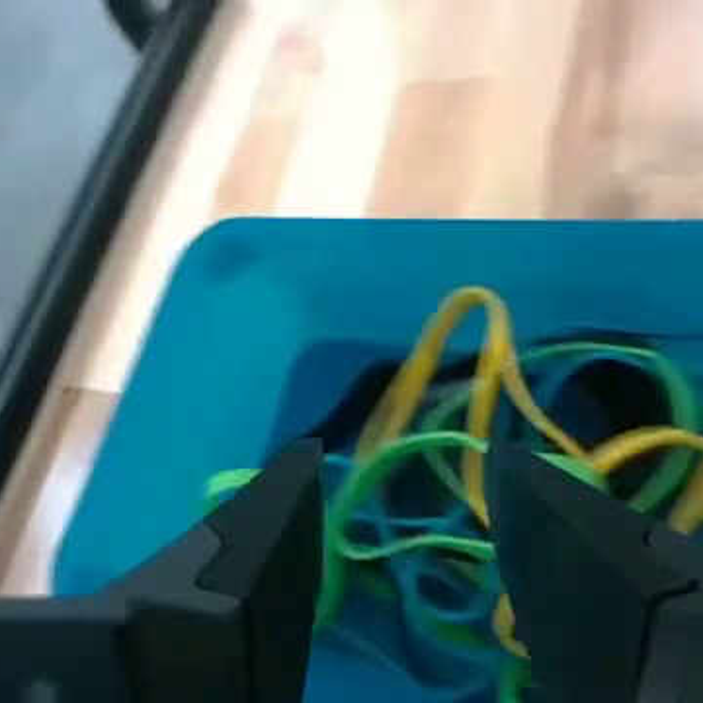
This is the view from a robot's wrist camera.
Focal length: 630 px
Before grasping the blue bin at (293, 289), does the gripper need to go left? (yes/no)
yes
